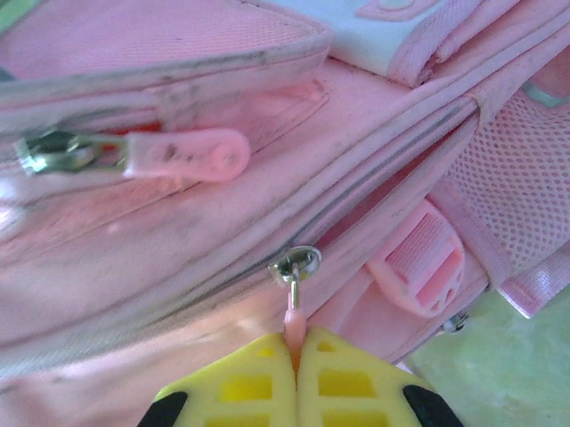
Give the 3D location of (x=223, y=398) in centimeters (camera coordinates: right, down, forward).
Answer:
(-1.2, 3.6, 6.7)

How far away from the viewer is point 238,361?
7.5 centimetres

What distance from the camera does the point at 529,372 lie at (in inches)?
7.12

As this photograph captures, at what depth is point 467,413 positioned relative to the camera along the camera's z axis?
180 millimetres

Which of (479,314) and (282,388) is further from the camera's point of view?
(479,314)

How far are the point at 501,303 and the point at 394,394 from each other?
0.167 m

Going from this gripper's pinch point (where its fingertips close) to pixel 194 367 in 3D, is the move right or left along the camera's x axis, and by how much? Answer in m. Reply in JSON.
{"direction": "left", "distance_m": 0.032}

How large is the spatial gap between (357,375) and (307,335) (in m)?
0.020

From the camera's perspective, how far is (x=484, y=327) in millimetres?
190

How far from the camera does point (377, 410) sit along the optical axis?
5.8 cm

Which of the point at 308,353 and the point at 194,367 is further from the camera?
the point at 194,367

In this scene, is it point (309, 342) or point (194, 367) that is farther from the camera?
point (194, 367)

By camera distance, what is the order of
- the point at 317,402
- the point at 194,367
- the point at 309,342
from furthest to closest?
the point at 194,367, the point at 309,342, the point at 317,402

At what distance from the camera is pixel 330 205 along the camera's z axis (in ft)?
0.316

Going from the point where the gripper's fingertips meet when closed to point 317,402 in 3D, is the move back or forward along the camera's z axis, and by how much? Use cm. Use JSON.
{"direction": "back", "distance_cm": 3.4}

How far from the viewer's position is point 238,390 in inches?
2.78

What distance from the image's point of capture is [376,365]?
0.071 m

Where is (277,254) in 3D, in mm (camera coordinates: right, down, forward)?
(-3, 11, 92)

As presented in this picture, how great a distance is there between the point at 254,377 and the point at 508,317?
178mm

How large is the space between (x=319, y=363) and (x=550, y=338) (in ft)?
0.583

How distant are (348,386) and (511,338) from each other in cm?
16.3

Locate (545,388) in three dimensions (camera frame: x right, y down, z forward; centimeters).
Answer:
(13.4, 9.0, 17.8)

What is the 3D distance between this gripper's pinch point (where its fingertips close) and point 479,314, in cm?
14.7

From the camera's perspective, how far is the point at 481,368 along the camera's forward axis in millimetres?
185

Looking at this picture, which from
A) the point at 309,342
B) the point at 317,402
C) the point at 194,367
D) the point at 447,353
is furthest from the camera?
the point at 447,353

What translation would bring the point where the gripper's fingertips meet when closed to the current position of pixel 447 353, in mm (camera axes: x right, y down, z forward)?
(87, 41, 97)

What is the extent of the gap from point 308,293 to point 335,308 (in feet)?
0.063
